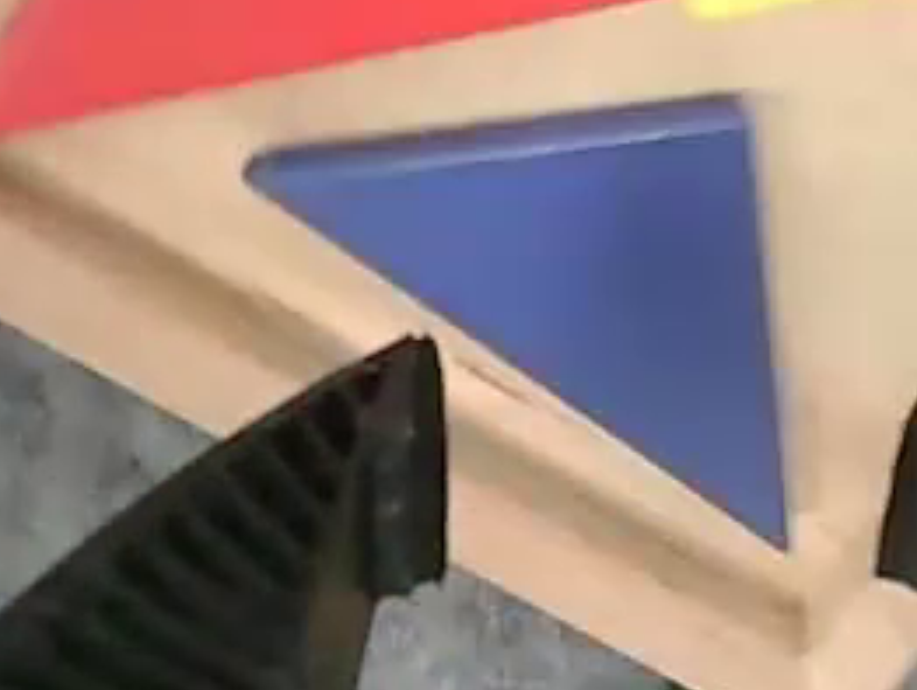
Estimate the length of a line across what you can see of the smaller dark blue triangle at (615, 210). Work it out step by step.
Actual size ≈ 3.4 cm
Edge pixels: (512, 361), (693, 98)
Size in pixels = √((693 − 512)² + (361 − 98)²) = 319 px
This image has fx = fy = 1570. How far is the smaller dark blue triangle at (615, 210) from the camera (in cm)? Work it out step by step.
Distance = focal length × actual size / size in pixels = 1570 × 3.4 / 319 = 16.7 cm
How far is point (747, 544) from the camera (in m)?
0.178
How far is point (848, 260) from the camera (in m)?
0.166
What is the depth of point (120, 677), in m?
0.089
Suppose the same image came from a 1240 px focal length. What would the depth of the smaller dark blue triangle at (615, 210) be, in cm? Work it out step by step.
Distance = focal length × actual size / size in pixels = 1240 × 3.4 / 319 = 13.2 cm
